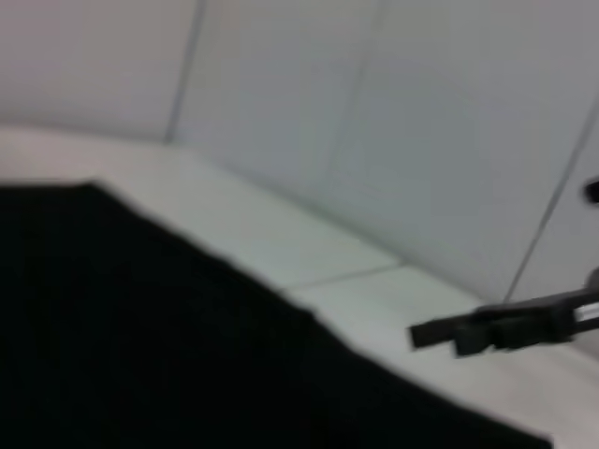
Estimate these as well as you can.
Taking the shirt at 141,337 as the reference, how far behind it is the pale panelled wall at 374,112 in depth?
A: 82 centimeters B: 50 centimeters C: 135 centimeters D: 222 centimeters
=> B
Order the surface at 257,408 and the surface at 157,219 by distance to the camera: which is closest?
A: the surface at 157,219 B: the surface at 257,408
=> B
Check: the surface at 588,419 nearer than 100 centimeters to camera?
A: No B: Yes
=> B
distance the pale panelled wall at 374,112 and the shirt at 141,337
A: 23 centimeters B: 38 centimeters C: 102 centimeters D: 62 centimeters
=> D
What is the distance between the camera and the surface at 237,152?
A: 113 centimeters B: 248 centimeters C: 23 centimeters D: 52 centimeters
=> A
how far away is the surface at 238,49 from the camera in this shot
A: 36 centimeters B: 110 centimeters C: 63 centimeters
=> B
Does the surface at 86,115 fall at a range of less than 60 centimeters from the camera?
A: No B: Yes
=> A
